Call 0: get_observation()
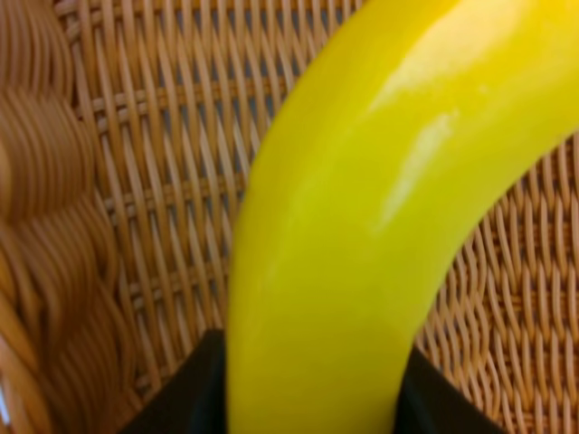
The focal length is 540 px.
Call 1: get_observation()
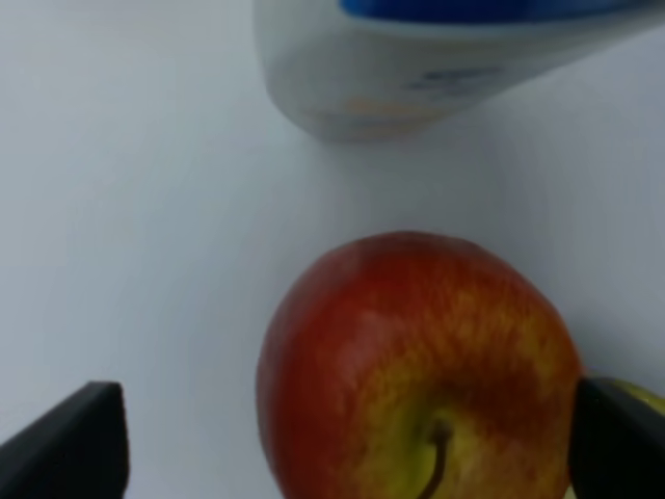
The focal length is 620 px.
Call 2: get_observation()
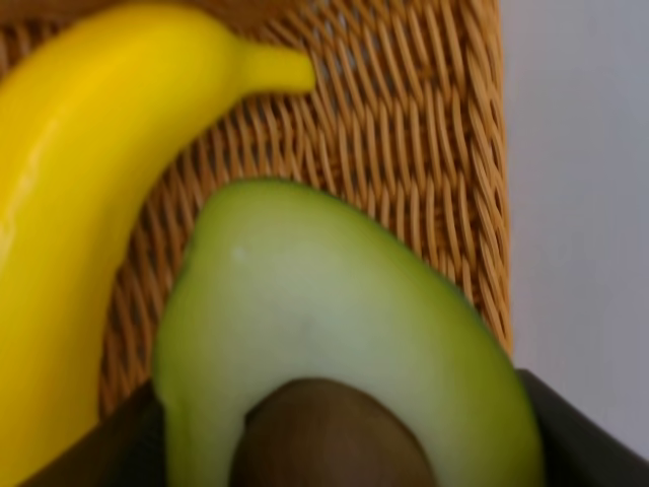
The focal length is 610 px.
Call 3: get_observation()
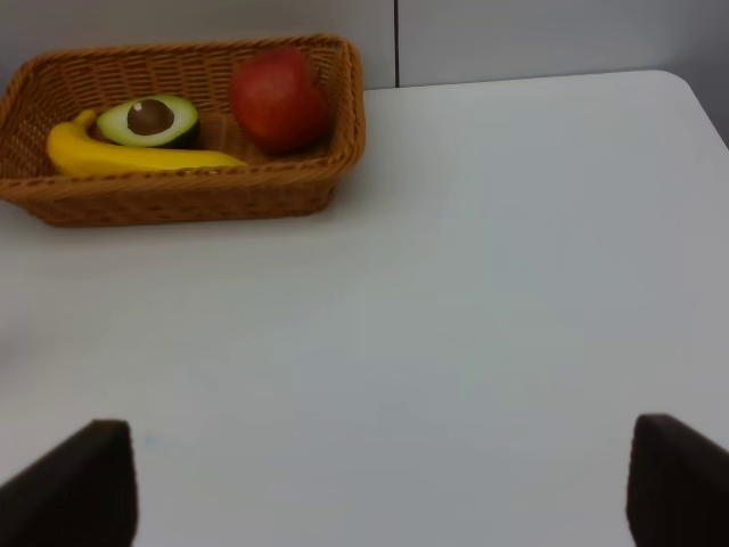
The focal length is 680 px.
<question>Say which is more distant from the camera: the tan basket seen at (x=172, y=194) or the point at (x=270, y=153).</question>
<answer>The point at (x=270, y=153), by depth.</answer>
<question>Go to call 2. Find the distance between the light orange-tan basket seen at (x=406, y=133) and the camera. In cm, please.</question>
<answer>Estimated at 17.9 cm.</answer>
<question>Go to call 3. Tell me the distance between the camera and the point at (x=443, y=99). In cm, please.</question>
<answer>Estimated at 64.9 cm.</answer>
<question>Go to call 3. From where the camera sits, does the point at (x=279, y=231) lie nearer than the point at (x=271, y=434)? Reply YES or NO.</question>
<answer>NO</answer>
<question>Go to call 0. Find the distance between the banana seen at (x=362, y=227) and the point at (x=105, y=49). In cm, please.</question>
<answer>I'd say 9.3 cm.</answer>
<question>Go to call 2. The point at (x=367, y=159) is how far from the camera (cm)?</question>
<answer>Roughly 18.4 cm from the viewpoint.</answer>
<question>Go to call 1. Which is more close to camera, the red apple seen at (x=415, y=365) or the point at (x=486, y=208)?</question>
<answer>The red apple seen at (x=415, y=365) sits closer.</answer>
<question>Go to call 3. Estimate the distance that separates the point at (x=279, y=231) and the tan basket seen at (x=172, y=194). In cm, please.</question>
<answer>I'd say 8.5 cm.</answer>
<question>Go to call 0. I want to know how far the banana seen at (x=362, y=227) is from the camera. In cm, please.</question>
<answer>That's 7.3 cm.</answer>
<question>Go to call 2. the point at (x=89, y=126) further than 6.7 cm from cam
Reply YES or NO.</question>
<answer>YES</answer>
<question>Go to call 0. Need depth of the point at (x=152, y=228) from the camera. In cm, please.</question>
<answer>About 14.4 cm.</answer>
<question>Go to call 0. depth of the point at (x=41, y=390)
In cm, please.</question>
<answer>I'd estimate 8.8 cm.</answer>
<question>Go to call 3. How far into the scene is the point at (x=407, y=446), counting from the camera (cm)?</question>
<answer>The point at (x=407, y=446) sits about 40.2 cm away.</answer>
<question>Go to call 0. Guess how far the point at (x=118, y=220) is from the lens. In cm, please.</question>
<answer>13.8 cm.</answer>
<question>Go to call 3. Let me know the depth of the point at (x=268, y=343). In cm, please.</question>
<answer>About 46.0 cm from the camera.</answer>
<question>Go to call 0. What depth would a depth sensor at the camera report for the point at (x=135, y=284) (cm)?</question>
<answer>Around 14.1 cm.</answer>
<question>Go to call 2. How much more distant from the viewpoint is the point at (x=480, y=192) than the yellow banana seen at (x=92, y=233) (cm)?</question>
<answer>5.0 cm, approximately.</answer>
